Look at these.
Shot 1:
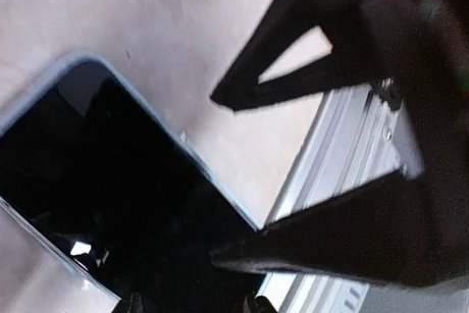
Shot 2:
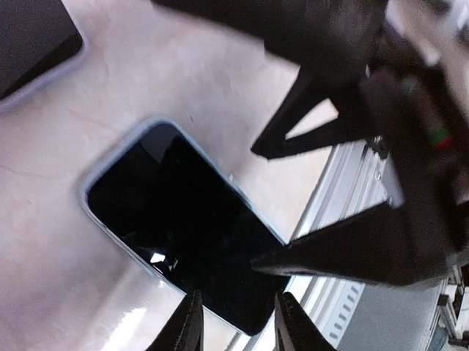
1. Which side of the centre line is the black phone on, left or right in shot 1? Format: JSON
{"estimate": "left"}
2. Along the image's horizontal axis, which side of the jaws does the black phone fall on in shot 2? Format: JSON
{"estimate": "left"}
